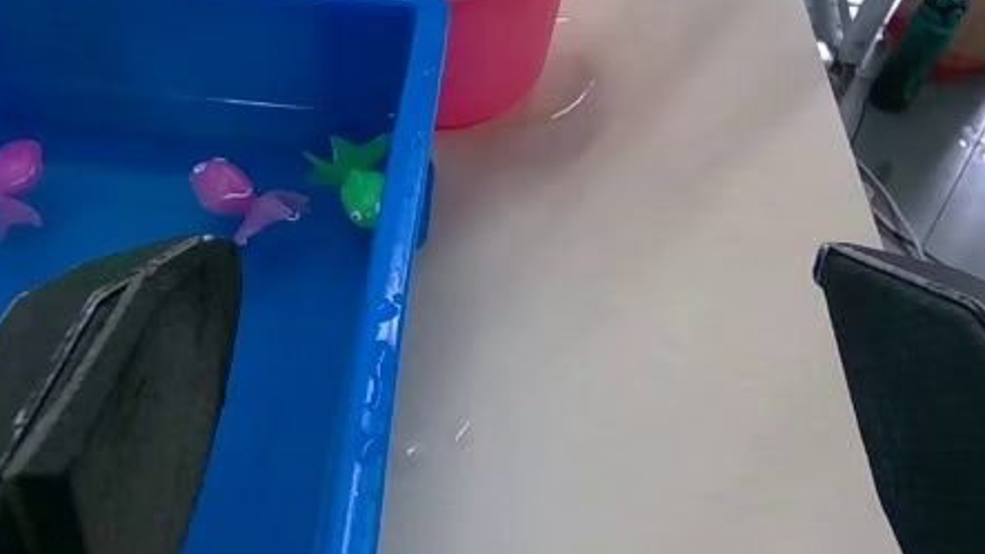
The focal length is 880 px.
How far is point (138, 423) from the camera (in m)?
0.07
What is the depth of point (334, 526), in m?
0.17
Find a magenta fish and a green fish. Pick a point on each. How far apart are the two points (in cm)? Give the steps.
Magenta fish: at (225, 192), depth ≈ 28.2 cm
Green fish: at (354, 163), depth ≈ 28.6 cm
Offset in the image plane ≈ 4.2 cm
Depth offset = 28.6 - 28.2 = 0.4 cm
Distance = √(offset in the image plane² + depth offset²) = √(4.2² + 0.4²) = 4.2 cm
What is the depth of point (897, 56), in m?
1.38
